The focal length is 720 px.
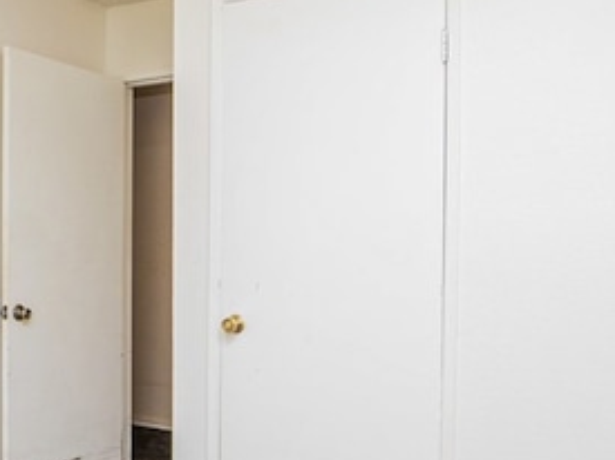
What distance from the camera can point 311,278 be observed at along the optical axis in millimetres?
2488

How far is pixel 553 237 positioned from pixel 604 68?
0.49 m

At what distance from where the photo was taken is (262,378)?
2548 millimetres

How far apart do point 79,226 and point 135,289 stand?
1.59 meters

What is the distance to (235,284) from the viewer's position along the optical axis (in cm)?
260

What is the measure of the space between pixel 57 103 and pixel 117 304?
107 centimetres

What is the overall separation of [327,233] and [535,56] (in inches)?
32.1

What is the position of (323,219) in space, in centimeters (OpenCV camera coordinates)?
(4, -3, 248)

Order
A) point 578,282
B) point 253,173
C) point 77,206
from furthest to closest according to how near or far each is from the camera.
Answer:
point 77,206 → point 253,173 → point 578,282

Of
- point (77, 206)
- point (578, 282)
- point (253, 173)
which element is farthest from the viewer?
point (77, 206)

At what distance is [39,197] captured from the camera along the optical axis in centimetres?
318

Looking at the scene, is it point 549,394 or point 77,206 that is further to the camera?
point 77,206

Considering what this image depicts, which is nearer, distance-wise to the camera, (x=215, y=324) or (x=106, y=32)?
(x=215, y=324)

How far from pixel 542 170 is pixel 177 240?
1.26 m

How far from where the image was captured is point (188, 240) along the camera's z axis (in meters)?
2.67

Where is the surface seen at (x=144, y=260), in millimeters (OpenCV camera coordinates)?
(-1150, 213, 4928)

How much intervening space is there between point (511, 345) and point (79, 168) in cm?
218

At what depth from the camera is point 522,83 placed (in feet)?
7.40

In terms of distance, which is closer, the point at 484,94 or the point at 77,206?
the point at 484,94

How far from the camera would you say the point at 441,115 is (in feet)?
7.68

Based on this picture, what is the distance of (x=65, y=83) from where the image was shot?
11.0 ft

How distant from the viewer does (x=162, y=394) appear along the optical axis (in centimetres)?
485

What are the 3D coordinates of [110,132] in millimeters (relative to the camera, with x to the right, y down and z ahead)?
(-1021, -500, 3645)
